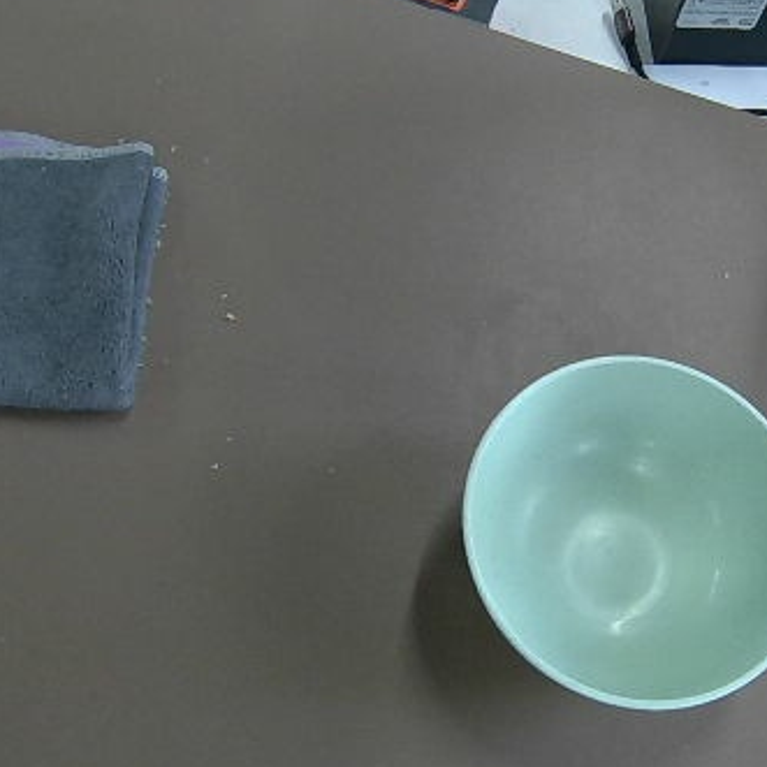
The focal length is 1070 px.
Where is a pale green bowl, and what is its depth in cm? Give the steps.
Location: (640, 543)
Edge pixels: (640, 358), (640, 707)
Size in pixels = 707 - 358 = 349 px
Real size ≈ 13.2 cm
Depth = focal length * real size / size in pixels = 1070 * 13.2 / 349 = 40.5 cm
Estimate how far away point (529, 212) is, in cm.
50.1
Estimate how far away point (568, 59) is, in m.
0.535
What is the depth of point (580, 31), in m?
0.667
